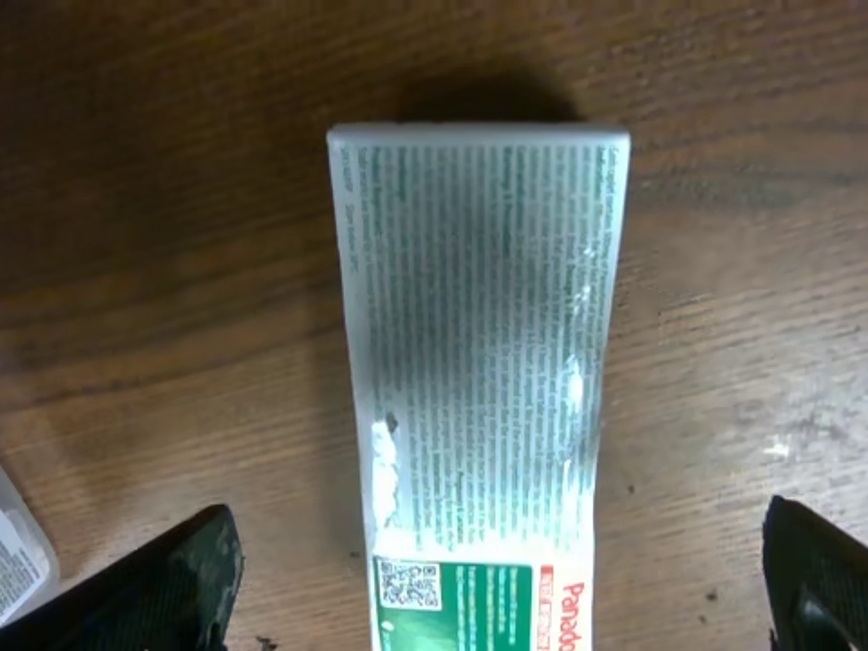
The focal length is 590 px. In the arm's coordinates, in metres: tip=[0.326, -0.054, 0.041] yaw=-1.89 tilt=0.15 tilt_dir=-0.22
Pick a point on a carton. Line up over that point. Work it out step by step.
Carton: pixel (476, 326)
Going straight down, the gripper lands at: (480, 470)
Gap right in the picture ≈ -0.001 m
Gap up in the picture ≈ 0.030 m
Picture right, in the arm's axes = (cos(yaw), sin(yaw)) = (cos(-1.89), sin(-1.89)) = (-0.314, -0.949)
Picture up, in the arm's axes = (-sin(yaw), cos(yaw)) = (0.949, -0.314)
Move = gap right × picture right + gap up × picture up = -0.001 × (-0.314, -0.949) + 0.030 × (0.949, -0.314) = (0.029, -0.008) m
New position = tip + move = (0.326, -0.054) + (0.029, -0.008) = (0.355, -0.062) m
Distance to move = √(0.029² + (-0.008)²) = 0.030 m
Lined up before moving (within 0.02 m)? 0.030 ≥ 0.02, so no
